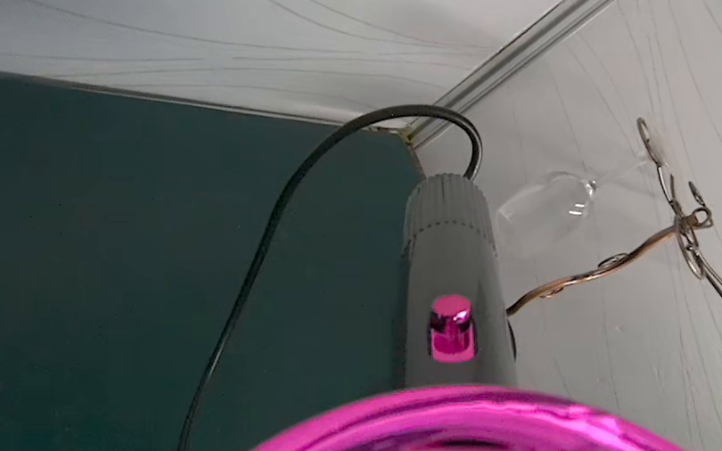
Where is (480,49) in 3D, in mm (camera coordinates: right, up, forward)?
(172, 227, 829)

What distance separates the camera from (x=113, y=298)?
19.01 inches

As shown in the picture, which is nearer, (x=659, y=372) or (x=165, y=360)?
(x=165, y=360)

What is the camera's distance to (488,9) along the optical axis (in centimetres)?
73.3

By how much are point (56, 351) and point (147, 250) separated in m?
0.108

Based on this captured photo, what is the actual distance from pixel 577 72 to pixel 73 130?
60.6cm

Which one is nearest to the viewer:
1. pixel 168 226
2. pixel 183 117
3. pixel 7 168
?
pixel 7 168

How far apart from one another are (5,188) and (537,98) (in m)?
0.639

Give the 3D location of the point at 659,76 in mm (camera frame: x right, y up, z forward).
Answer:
(390, 183, 736)

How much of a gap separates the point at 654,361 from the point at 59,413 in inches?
26.65

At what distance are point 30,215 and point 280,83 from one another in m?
0.302

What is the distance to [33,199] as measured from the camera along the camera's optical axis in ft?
1.571

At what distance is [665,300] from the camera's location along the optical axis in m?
0.739

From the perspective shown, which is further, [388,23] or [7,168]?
[388,23]

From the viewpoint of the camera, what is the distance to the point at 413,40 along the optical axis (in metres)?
0.729

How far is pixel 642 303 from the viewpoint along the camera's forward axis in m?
0.758

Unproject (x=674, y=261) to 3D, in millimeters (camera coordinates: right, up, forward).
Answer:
(415, -44, 731)

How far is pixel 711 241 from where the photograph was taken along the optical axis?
27.56 inches

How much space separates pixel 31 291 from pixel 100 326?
0.154ft

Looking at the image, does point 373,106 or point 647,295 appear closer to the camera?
point 647,295

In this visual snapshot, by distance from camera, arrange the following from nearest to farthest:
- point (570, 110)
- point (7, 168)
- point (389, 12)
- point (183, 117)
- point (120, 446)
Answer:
point (120, 446) → point (7, 168) → point (183, 117) → point (389, 12) → point (570, 110)

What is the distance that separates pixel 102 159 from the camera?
53.6cm

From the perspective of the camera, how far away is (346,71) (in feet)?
2.414
